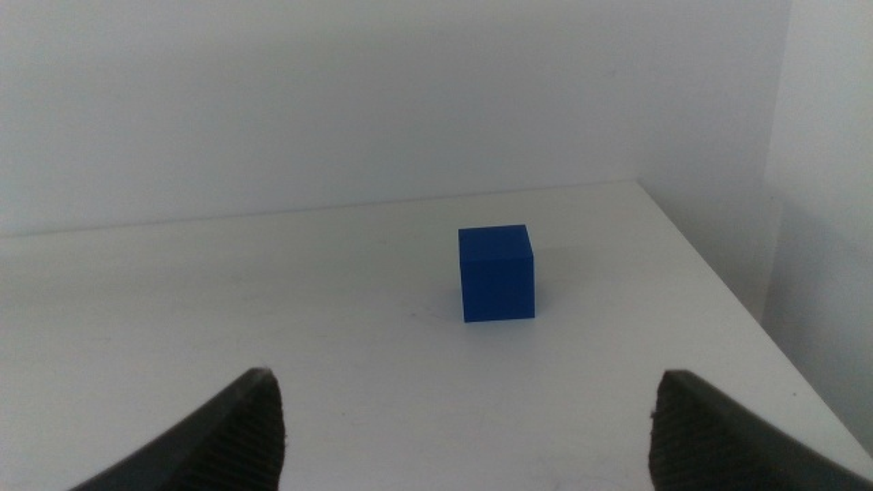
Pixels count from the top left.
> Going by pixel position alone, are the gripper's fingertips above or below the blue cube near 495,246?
below
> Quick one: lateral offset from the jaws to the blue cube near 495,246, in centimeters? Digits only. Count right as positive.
3.5
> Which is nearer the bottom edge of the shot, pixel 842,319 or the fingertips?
the fingertips
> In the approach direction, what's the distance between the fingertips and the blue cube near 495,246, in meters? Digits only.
0.316
